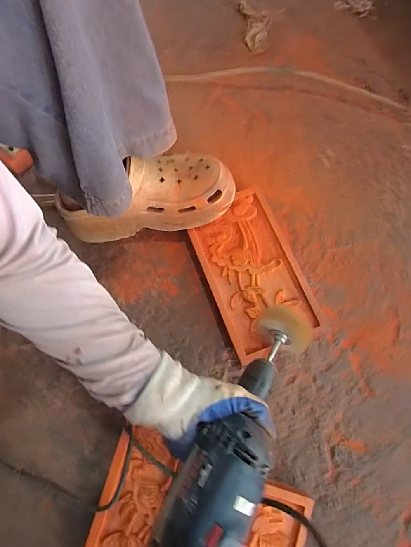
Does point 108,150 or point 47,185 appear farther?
point 47,185

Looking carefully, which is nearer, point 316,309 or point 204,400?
point 204,400

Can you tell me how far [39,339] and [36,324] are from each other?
0.015 meters

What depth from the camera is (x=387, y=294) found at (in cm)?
49.6

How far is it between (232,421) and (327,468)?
21.6 centimetres

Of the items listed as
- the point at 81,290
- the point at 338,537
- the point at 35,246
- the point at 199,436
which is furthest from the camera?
the point at 338,537

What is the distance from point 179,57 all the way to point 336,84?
299 mm

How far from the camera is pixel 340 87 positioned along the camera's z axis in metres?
0.583

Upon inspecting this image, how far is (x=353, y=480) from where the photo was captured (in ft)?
1.416

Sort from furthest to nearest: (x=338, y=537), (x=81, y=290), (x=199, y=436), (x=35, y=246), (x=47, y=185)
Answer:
(x=47, y=185)
(x=338, y=537)
(x=199, y=436)
(x=81, y=290)
(x=35, y=246)

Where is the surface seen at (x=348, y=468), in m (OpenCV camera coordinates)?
(0.196, 0.267, 0.437)

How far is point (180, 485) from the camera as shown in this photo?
0.995 feet

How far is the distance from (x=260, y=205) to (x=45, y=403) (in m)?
0.433

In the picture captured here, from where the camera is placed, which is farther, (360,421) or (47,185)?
(47,185)

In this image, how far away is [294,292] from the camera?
0.467 m

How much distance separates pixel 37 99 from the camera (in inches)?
10.46

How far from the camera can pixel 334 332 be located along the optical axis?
480 mm

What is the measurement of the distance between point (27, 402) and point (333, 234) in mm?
530

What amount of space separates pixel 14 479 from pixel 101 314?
1.088ft

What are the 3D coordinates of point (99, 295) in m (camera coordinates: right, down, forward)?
(-0.100, 0.021, 0.300)

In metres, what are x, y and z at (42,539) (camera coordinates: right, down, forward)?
(-0.213, 0.348, 0.416)

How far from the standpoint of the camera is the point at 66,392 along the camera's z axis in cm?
45.7

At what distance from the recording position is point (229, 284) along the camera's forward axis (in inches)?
18.71
